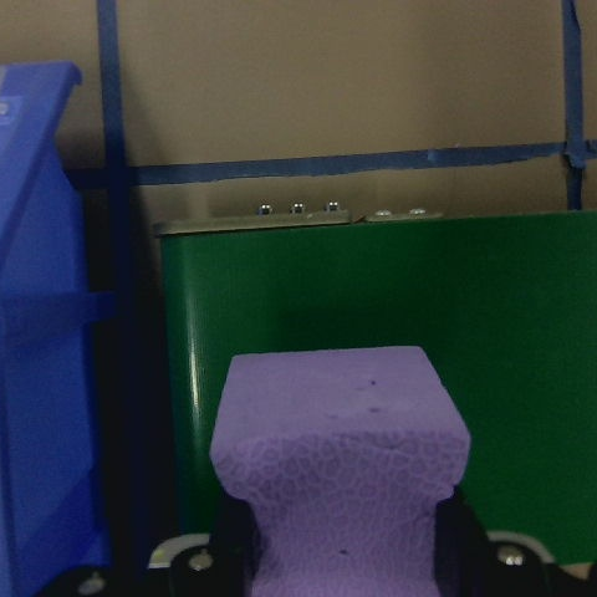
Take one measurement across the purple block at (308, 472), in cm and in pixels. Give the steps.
Actual span ~ 5.7 cm
Opposite edges: (217, 472), (463, 472)
Span in pixels = 463 - 217 = 246 px
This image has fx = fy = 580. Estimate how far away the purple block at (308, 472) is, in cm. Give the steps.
Depth = focal length * actual span / span in pixels = 580 * 5.7 / 246 = 13.4 cm
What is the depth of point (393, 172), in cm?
29.6
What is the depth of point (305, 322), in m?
0.224
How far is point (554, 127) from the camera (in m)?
0.298
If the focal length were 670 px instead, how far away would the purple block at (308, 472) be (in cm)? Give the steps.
Depth = focal length * actual span / span in pixels = 670 * 5.7 / 246 = 15.5 cm
